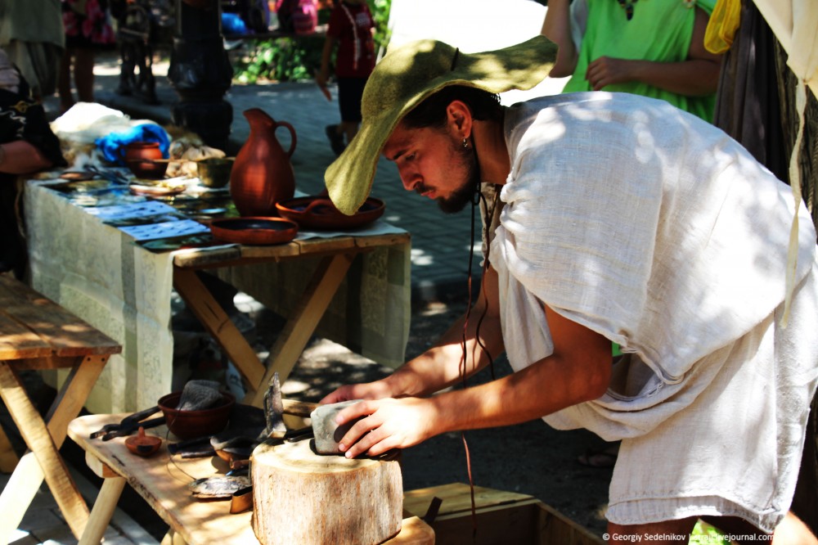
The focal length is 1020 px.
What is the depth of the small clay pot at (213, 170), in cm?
453.5
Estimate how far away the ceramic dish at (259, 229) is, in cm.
363.7
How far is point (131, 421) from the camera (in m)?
2.688
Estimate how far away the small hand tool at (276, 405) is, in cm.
239.4
